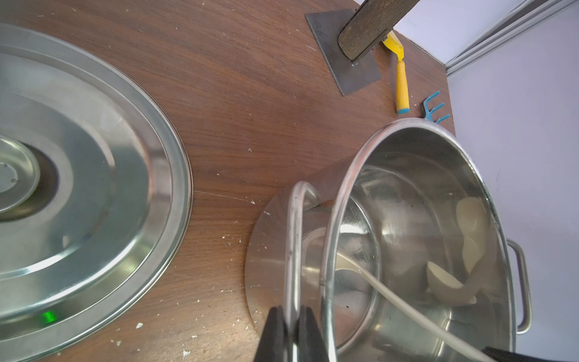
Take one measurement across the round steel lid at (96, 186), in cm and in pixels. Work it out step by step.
Physical span ≈ 24.6 cm
Edges: (96, 57), (96, 329)
Apparent span = 329 - 57 = 272 px
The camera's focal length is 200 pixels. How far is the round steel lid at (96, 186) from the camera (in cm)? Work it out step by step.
Distance from the camera = focal length · physical span / apparent span = 200 · 24.6 / 272 = 18.1 cm
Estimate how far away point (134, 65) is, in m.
0.230
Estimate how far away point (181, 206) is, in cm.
22.5
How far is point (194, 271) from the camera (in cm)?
22.7
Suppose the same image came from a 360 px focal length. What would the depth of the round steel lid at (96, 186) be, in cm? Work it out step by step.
Distance from the camera = focal length · physical span / apparent span = 360 · 24.6 / 272 = 32.6 cm
